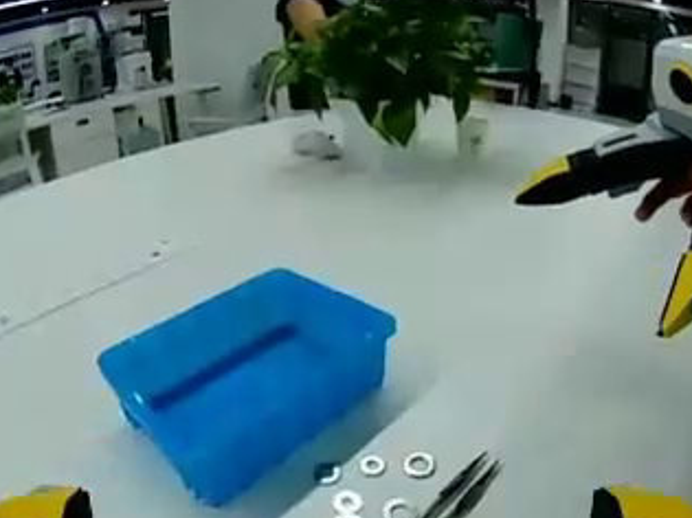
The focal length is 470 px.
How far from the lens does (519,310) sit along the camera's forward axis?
0.41 m

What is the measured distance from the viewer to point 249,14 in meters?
2.85

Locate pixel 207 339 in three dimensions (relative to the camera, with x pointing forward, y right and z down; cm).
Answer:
(32.7, -10.2, 5.8)

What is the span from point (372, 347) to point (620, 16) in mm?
7138

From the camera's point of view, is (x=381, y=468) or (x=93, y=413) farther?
(x=93, y=413)

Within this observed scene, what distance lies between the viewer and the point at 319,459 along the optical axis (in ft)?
0.85

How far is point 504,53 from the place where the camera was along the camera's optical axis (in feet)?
5.66

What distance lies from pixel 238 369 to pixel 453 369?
0.16 m

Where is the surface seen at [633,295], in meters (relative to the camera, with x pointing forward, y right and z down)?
(0.427, 0.308, 0.034)

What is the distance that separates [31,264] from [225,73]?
287.0 centimetres

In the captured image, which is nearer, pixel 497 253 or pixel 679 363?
pixel 679 363

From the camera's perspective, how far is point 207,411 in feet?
0.95

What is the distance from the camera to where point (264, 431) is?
0.23m

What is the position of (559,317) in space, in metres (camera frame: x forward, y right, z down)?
(0.395, 0.197, 0.052)

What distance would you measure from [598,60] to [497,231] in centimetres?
682.3

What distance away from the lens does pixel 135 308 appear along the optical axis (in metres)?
0.41

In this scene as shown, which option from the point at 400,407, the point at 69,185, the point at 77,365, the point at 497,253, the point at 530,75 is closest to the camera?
the point at 400,407

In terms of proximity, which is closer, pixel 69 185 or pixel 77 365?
pixel 77 365

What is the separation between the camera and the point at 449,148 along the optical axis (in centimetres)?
99.5

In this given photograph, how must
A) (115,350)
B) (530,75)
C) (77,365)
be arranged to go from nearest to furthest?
(115,350) < (77,365) < (530,75)

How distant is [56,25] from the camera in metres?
4.18

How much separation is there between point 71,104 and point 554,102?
20.362 ft

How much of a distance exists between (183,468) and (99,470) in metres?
0.09
